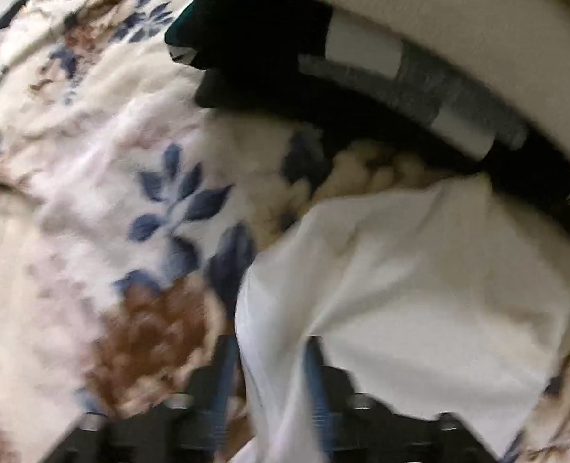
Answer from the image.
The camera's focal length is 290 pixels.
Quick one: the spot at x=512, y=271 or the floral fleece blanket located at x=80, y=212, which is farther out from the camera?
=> floral fleece blanket located at x=80, y=212
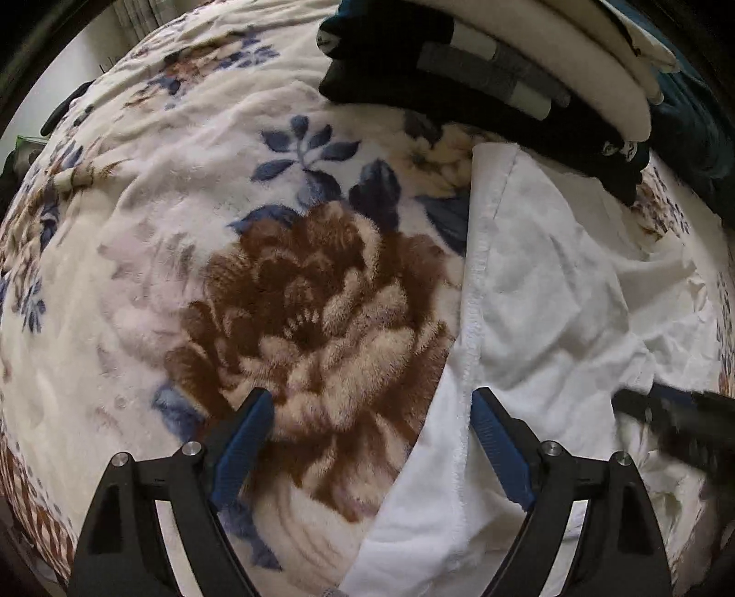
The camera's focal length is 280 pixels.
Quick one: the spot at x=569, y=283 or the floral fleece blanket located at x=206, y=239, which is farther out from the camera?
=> floral fleece blanket located at x=206, y=239
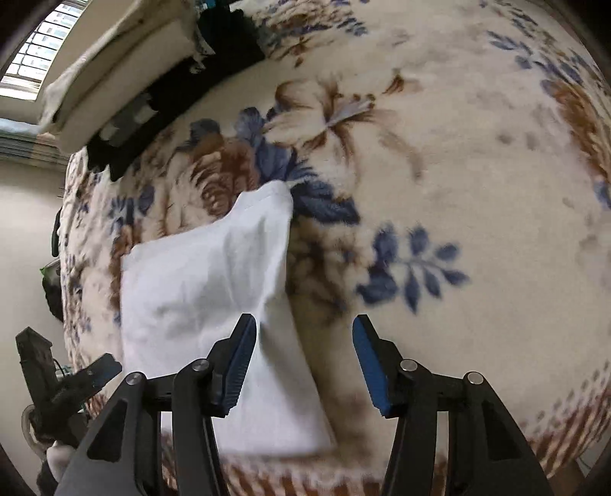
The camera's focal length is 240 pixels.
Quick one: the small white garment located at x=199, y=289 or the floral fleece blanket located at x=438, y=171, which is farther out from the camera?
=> small white garment
